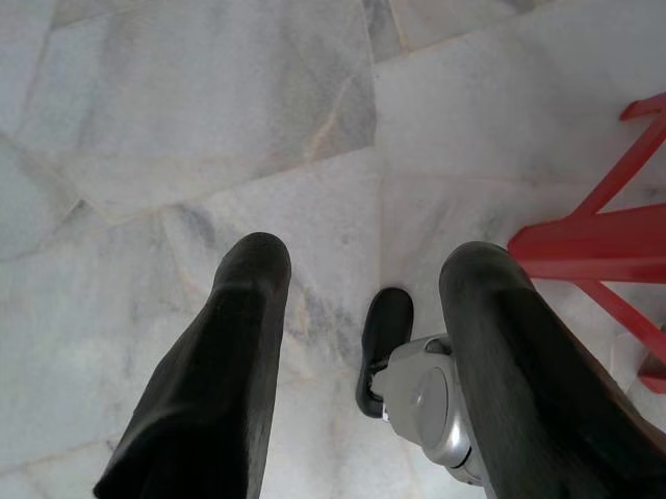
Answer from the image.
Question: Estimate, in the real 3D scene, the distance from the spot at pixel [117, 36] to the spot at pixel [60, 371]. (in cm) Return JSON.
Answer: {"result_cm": 55.9}

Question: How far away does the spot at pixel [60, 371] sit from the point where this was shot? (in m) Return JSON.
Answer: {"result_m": 0.688}

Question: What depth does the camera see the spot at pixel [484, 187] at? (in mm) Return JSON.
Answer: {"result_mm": 685}

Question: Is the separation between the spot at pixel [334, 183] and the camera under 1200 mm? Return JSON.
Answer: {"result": true}

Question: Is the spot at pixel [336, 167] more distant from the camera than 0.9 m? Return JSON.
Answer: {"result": false}

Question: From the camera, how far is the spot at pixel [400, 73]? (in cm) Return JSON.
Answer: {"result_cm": 69.5}

